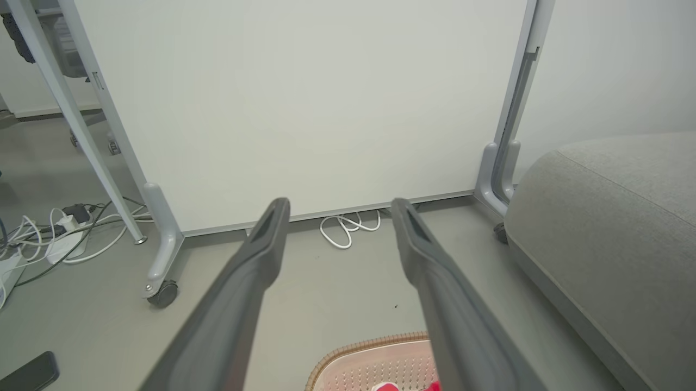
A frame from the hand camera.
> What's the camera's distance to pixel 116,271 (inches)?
Approximately 28.8 inches
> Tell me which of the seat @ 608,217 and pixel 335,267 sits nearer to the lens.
The seat @ 608,217
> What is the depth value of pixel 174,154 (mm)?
Approximately 631 millimeters
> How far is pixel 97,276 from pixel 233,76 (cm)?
Approximately 68.9 centimeters
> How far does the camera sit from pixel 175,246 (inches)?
Approximately 28.0 inches
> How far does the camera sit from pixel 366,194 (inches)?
Approximately 31.3 inches
